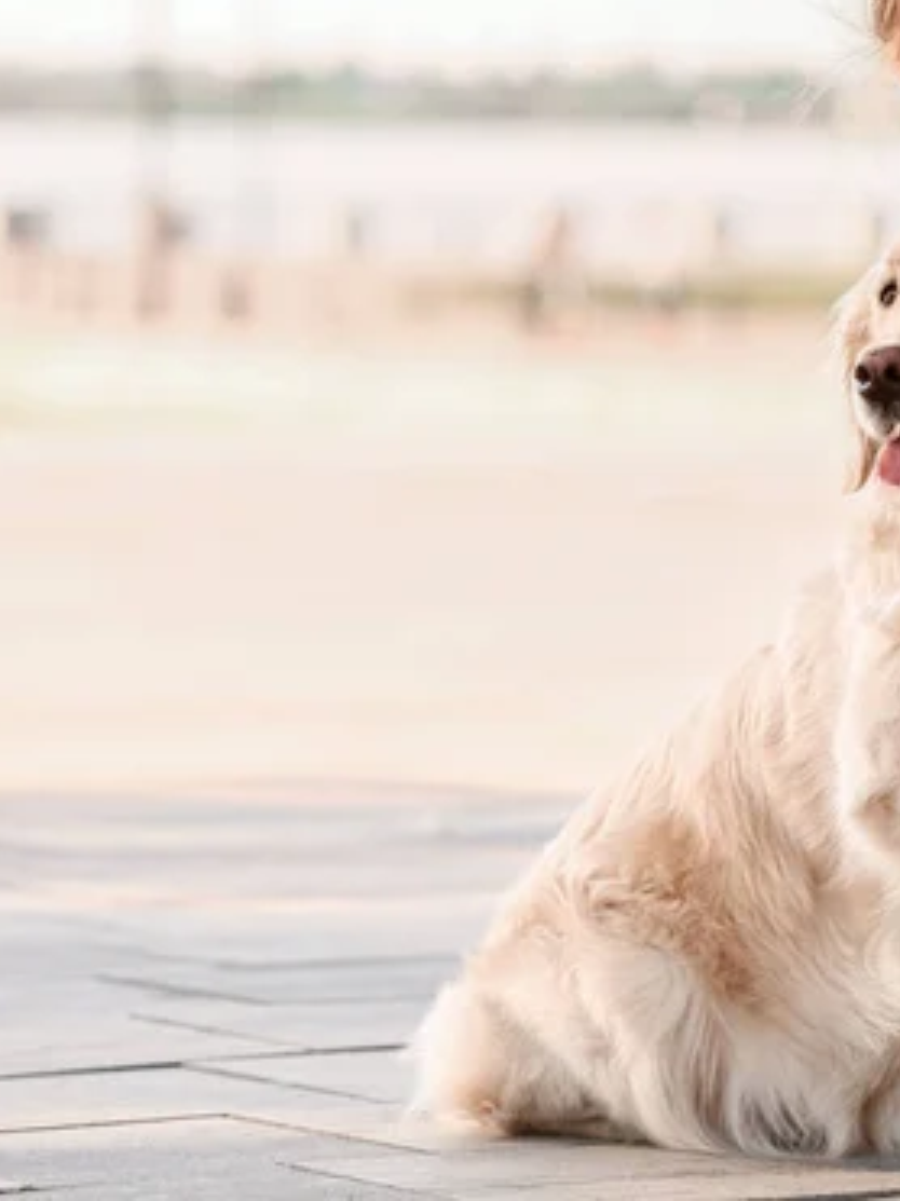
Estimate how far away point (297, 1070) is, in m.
4.637
